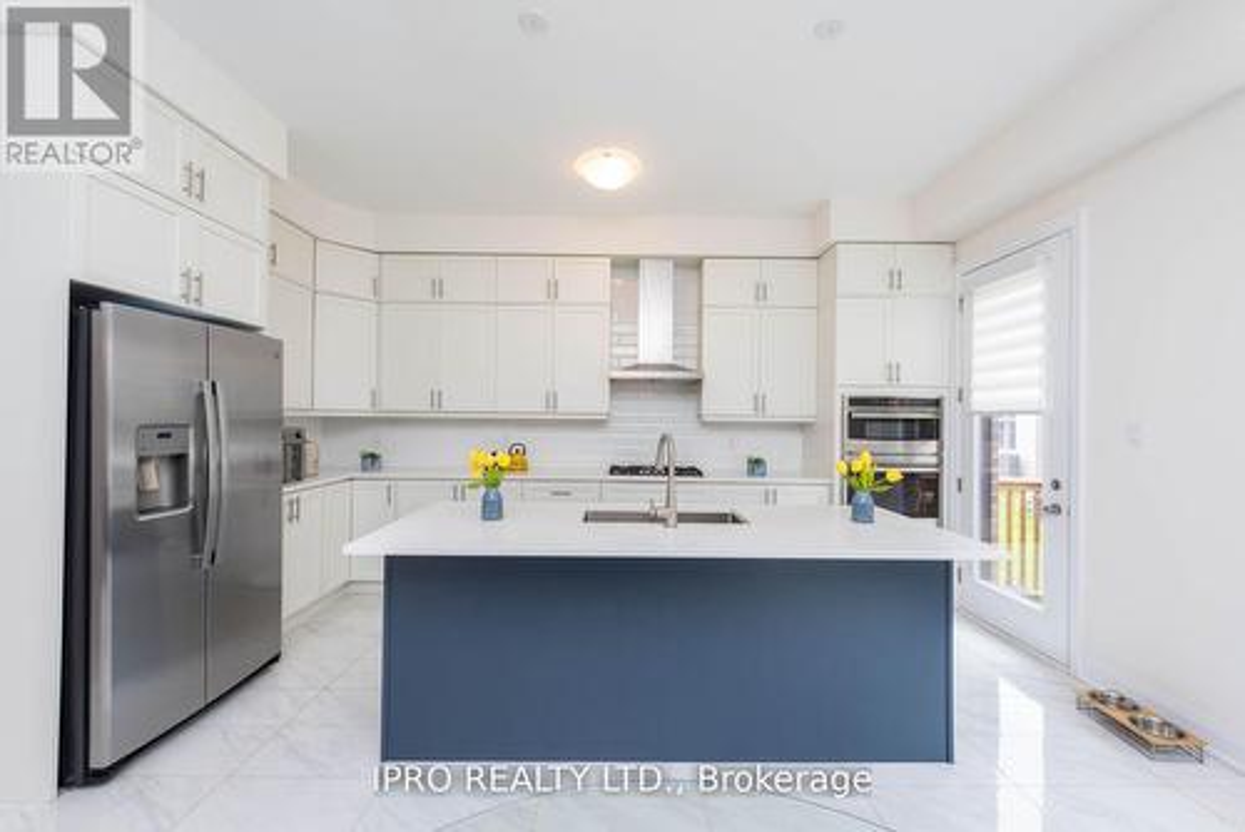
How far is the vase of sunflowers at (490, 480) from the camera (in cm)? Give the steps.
Edge pixels: (493, 449), (483, 520)
Physical size ~ 27.9 cm
Size in the image = sqrt((493 - 483)**2 + (520 - 449)**2) = 72 px
Focal length ~ 580 px
Depth = focal length * physical size / size in the image = 580 * 27.9 / 72 = 224.8 cm
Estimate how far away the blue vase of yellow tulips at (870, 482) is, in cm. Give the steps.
Edge pixels: (893, 467), (854, 522)
Physical size ~ 27.0 cm
Size in the image = sqrt((893 - 854)**2 + (522 - 467)**2) = 67 px
Depth = focal length * physical size / size in the image = 580 * 27.0 / 67 = 233.7 cm
